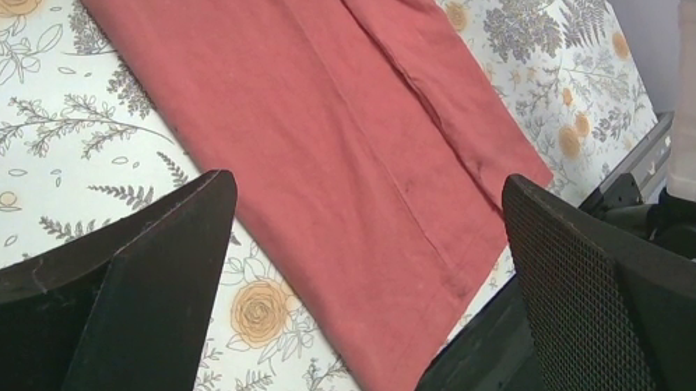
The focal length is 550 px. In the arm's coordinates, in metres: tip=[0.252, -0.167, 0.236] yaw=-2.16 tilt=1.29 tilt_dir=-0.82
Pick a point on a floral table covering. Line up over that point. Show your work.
Floral table covering: pixel (52, 145)
Spot straight below the gripper: (129, 243)
Error right in the image ≈ -0.048 m
Error up in the image ≈ 0.048 m
Image right, in the arm's axes = (cos(yaw), sin(yaw)) = (cos(-2.16), sin(-2.16)) = (-0.556, -0.831)
Image up, in the arm's axes = (-sin(yaw), cos(yaw)) = (0.831, -0.556)
Move = error right × image right + error up × image up = -0.048 × (-0.556, -0.831) + 0.048 × (0.831, -0.556) = (0.067, 0.013) m
Target = tip + move = (0.252, -0.167) + (0.067, 0.013) = (0.319, -0.154) m
Distance to move = √(0.067² + 0.013²) = 0.068 m
Lined up before the move (within 0.02 m)? 0.068 ≥ 0.02, so no
